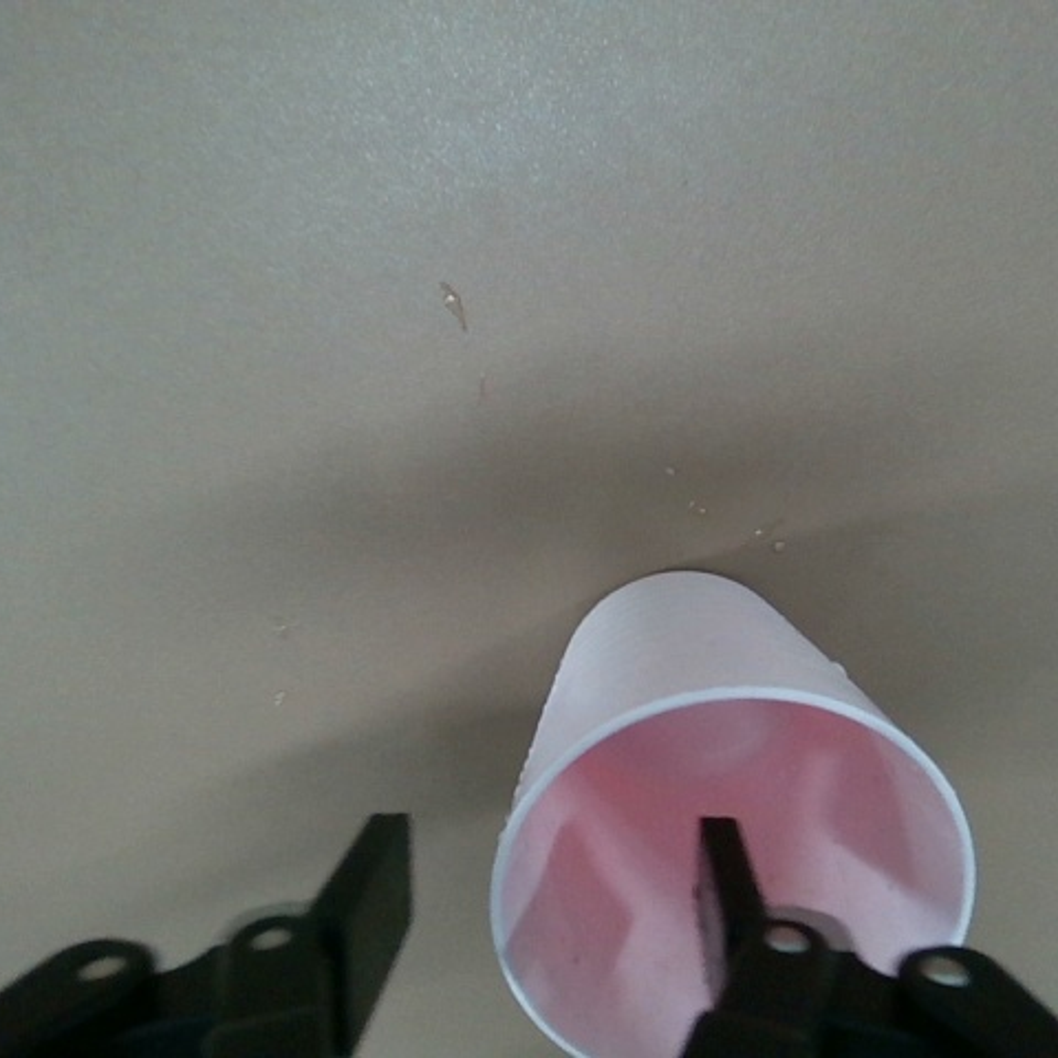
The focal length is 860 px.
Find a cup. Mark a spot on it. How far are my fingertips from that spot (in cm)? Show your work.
Where the fingertips would meet: pixel (552, 861), depth ≈ 16.4 cm
Cup: pixel (823, 810), depth ≈ 17.7 cm
Forward = object depth - fingertip depth = 17.7 - 16.4 = 1.3 cm
Right of the fingertips ≈ 5.5 cm
Down from the fingertips ≈ -0.6 cm
Distance = sqrt(forward^2 + right^2 + down^2) = sqrt(1.3^2 + 5.5^2 + (-0.6)^2) = 5.7 cm
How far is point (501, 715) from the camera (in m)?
0.207
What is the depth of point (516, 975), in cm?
13.3
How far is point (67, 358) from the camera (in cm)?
17.9
